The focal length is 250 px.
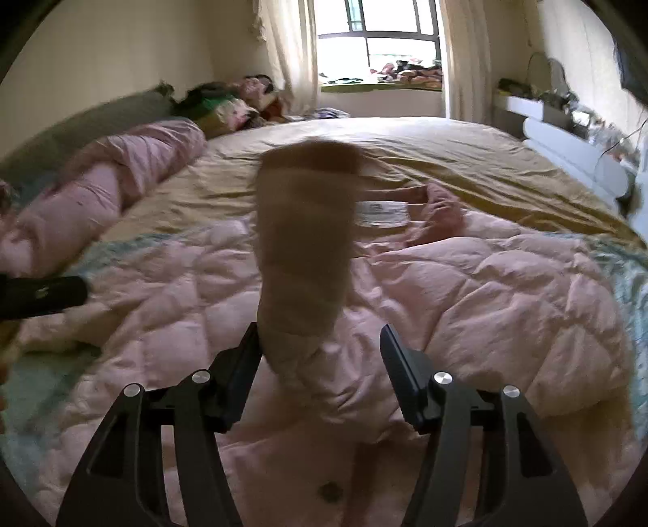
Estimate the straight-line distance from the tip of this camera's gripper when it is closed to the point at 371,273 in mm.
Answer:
120

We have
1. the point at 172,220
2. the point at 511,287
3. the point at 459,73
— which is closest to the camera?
the point at 511,287

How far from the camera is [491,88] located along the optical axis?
60.36 inches

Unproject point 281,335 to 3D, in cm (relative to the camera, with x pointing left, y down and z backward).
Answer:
(1.8, 3.1, -10.7)

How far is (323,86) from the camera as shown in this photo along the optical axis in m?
2.06

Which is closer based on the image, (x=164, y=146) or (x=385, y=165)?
(x=385, y=165)

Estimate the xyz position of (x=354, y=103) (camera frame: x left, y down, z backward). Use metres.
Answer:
(-0.328, -1.628, -2.100)

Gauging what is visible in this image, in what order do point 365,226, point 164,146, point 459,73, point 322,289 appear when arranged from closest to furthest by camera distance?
1. point 322,289
2. point 365,226
3. point 164,146
4. point 459,73

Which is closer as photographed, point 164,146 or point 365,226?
point 365,226

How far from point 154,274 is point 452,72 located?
262.6cm

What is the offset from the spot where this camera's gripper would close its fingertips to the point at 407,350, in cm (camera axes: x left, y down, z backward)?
(-3.2, -0.3, 4.0)

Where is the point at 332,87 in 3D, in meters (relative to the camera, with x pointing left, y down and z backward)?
(-0.105, -1.806, -2.039)

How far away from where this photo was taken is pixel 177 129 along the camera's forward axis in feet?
2.56

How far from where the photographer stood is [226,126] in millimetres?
1440

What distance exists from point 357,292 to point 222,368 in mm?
159

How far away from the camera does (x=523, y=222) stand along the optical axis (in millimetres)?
284

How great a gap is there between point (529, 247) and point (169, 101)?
7.191ft

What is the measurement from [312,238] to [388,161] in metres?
0.51

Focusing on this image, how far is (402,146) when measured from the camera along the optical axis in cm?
63.0

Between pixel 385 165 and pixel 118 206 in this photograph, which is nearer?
pixel 385 165

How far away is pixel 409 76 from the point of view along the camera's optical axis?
1.80m

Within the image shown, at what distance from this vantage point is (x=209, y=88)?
4.403ft

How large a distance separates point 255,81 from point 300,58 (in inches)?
22.26

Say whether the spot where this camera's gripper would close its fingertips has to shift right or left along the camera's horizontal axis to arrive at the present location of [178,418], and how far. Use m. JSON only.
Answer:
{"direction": "left", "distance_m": 0.042}

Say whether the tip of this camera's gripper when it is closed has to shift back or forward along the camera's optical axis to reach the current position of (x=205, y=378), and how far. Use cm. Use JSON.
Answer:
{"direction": "back", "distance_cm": 5.9}

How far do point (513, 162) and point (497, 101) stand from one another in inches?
80.23

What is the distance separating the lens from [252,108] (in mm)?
1624
